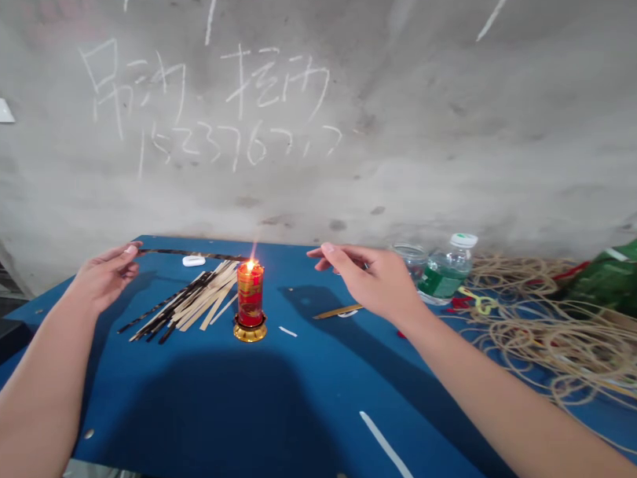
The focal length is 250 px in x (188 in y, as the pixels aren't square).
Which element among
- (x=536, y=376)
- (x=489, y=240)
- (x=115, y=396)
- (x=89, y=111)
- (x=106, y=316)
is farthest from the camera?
(x=489, y=240)

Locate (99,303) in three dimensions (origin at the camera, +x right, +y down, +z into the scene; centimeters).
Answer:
(-30.6, 12.4, 28.8)

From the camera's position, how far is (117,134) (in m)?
0.533

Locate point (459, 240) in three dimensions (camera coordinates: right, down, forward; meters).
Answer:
(0.228, 0.002, 0.487)

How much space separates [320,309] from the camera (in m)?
0.484

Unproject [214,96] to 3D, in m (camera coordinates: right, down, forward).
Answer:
(-0.238, -0.440, 0.520)

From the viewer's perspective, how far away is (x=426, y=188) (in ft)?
2.343

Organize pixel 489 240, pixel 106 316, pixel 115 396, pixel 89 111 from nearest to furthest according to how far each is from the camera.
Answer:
pixel 115 396
pixel 106 316
pixel 89 111
pixel 489 240

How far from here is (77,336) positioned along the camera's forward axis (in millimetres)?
248

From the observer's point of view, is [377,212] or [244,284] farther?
[377,212]

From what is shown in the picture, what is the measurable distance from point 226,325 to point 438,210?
657 mm

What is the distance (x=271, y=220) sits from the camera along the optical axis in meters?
0.738

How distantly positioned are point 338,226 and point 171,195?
51.8 centimetres

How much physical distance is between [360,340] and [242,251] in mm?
406

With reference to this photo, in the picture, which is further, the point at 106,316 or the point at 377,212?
the point at 377,212

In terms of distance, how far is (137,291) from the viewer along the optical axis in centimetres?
43.1

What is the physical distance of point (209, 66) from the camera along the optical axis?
1.585ft

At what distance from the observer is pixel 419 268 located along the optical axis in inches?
23.63

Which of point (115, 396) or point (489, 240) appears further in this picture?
point (489, 240)

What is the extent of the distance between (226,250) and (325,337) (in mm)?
399

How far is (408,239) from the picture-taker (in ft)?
2.618

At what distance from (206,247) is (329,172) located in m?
0.445

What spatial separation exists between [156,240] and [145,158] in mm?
321
